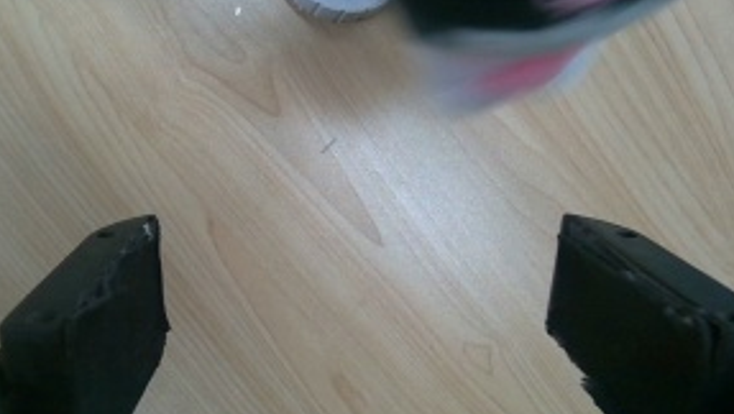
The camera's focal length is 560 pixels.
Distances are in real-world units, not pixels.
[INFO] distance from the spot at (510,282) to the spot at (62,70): 215 mm.
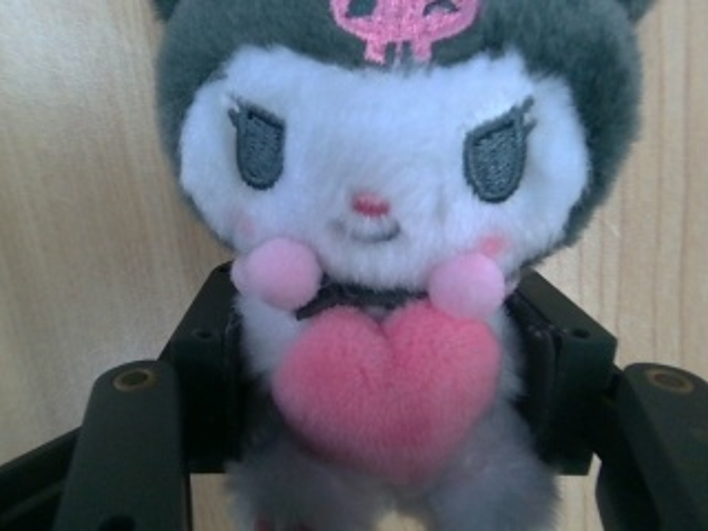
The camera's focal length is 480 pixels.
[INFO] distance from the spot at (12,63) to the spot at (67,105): 15 mm.
